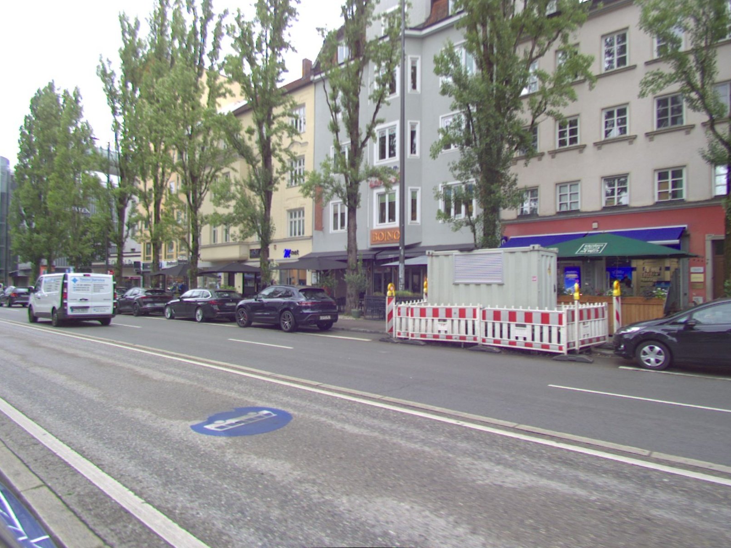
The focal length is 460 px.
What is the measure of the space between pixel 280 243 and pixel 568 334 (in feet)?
88.2

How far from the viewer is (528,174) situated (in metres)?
22.1

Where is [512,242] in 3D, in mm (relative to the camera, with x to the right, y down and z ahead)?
(7044, -1465, 21808)

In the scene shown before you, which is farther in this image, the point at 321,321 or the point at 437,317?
the point at 321,321

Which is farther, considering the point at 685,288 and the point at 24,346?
the point at 685,288

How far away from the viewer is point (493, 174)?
1652cm

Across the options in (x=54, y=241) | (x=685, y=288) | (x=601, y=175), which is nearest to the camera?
(x=685, y=288)

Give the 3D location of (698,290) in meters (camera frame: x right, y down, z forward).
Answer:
(12.88, 0.62, 17.67)

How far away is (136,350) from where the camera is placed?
31.2 feet

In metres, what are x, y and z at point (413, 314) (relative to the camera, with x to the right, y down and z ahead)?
(1.34, 1.09, 12.60)

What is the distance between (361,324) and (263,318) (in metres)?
3.94

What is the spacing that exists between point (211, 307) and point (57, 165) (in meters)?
37.6

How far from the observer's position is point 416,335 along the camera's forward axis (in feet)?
41.2

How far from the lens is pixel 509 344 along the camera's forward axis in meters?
10.8

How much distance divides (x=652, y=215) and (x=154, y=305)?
77.8ft

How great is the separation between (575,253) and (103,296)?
1613cm

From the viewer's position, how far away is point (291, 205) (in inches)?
1328

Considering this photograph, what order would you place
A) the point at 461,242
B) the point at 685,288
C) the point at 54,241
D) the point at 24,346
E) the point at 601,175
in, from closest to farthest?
1. the point at 24,346
2. the point at 685,288
3. the point at 601,175
4. the point at 461,242
5. the point at 54,241

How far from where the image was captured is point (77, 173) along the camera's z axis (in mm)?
46064

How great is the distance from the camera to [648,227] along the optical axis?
18.7m

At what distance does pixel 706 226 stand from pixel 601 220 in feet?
12.3

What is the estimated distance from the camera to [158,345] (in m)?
11.6

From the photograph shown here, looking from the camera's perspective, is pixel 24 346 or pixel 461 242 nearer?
pixel 24 346
